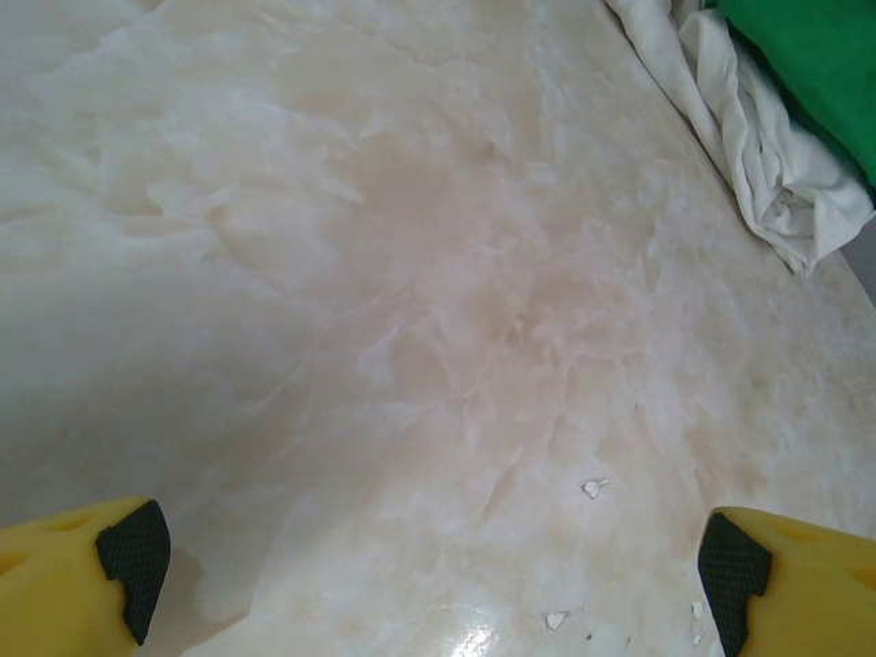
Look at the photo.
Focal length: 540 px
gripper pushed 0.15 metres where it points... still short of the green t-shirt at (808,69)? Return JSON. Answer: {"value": true}
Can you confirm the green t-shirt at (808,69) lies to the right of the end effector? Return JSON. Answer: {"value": true}
